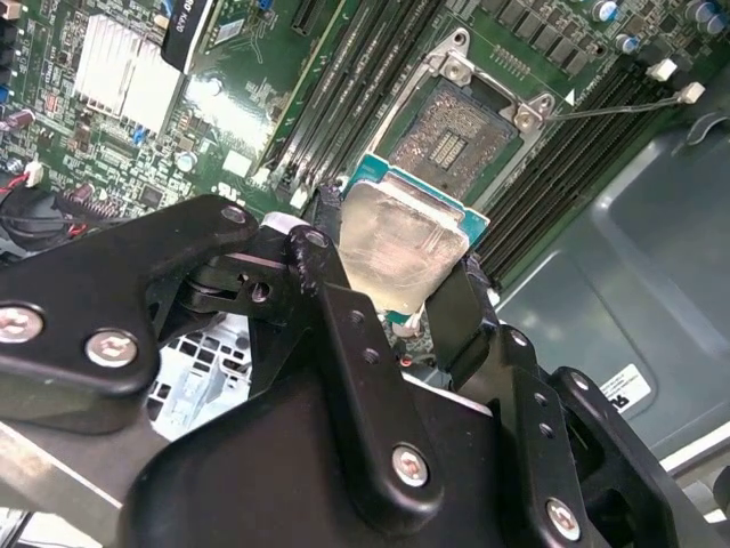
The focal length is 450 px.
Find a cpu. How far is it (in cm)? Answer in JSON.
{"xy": [403, 242], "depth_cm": 14.4}
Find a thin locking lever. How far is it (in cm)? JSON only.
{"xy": [627, 109], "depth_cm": 22.9}
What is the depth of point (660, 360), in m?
0.19
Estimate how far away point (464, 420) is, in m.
0.09
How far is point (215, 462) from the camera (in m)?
0.06
